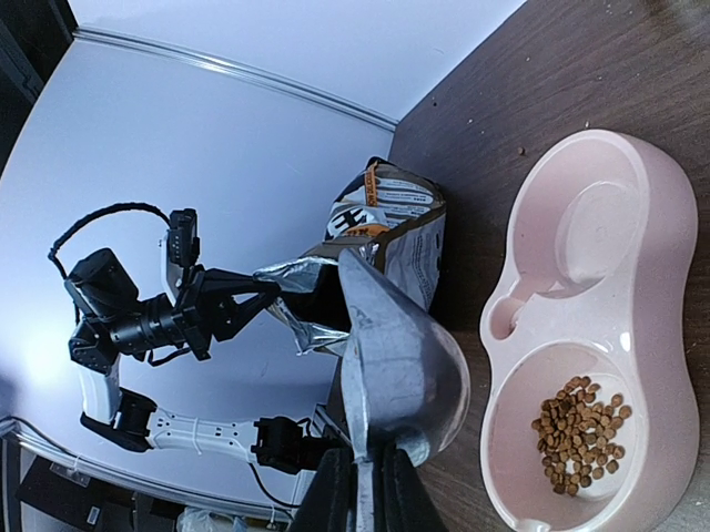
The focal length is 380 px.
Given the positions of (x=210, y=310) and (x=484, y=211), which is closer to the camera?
(x=210, y=310)

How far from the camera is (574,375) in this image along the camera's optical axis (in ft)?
0.779

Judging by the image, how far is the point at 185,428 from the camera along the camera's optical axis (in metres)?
0.534

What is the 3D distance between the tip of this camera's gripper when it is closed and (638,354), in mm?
162

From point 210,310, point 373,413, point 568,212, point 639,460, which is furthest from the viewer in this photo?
point 210,310

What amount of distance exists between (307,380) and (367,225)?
53.9 cm

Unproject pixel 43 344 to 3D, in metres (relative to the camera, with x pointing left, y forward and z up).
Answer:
(0.716, 0.626, -0.182)

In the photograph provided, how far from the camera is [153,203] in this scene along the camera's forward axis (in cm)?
74.9

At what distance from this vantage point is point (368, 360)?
3.76 inches

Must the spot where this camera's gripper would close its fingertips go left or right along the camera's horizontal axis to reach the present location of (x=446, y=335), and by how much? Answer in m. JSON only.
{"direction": "right", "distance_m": 0.024}

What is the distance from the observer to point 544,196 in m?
0.289

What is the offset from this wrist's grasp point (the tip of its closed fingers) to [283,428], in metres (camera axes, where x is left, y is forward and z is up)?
(0.130, 0.482, -0.219)

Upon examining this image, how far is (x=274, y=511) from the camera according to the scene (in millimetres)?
744

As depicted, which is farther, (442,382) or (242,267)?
(242,267)

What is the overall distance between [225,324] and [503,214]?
0.323 m

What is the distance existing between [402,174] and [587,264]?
0.316m

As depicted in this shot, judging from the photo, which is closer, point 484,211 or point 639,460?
point 639,460

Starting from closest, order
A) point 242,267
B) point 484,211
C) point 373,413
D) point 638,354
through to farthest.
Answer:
point 373,413 < point 638,354 < point 484,211 < point 242,267

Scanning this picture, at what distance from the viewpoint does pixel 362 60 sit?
73.7 centimetres

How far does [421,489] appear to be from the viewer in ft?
0.225

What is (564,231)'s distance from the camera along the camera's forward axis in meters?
0.287

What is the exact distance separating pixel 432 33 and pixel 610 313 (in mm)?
625

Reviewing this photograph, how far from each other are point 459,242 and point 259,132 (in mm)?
605

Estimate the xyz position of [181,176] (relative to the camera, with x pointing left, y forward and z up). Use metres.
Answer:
(0.408, 0.776, 0.198)

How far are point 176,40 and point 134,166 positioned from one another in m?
0.351

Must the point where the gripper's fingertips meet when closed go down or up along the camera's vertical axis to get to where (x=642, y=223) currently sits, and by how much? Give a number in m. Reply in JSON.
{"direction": "up", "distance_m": 0.078}

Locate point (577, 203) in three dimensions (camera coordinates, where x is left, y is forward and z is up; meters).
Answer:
(-0.183, 0.279, 0.051)
